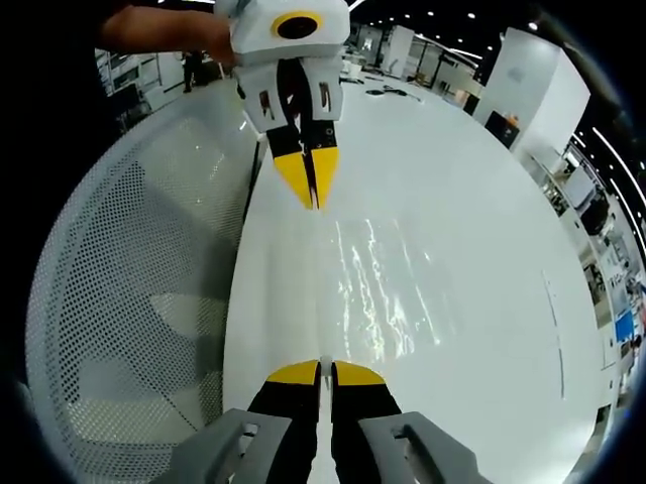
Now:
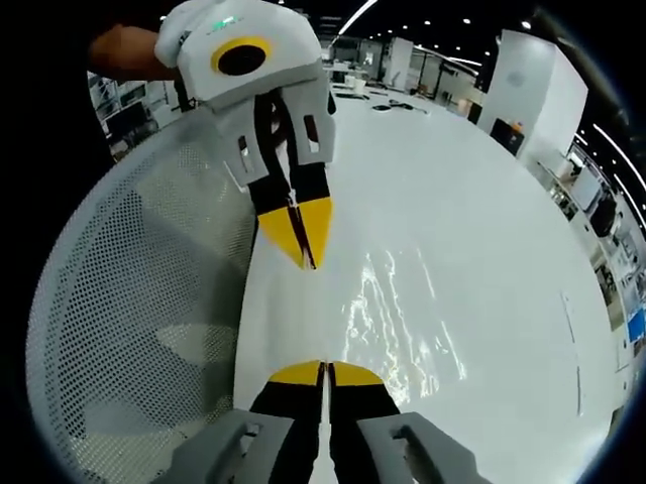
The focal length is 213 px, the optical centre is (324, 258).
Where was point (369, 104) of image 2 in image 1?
[363, 88]
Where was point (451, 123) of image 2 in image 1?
[446, 112]
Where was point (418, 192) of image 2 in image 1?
[406, 175]
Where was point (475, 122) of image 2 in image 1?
[471, 113]
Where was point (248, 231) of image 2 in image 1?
[238, 208]
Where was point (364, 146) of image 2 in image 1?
[356, 130]
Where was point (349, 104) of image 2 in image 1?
[343, 88]
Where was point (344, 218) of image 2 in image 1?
[332, 197]
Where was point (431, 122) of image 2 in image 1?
[425, 109]
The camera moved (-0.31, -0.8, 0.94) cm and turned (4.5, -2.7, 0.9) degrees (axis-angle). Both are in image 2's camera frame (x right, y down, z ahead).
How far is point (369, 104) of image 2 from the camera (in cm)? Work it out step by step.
Match in image 1: (363, 88)
Lens distortion: too large to triangulate
Depth by eye ≈ 71.2 cm
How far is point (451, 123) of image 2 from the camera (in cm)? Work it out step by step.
Match in image 1: (446, 112)
Lens distortion: too large to triangulate
Depth by eye ≈ 80.2 cm
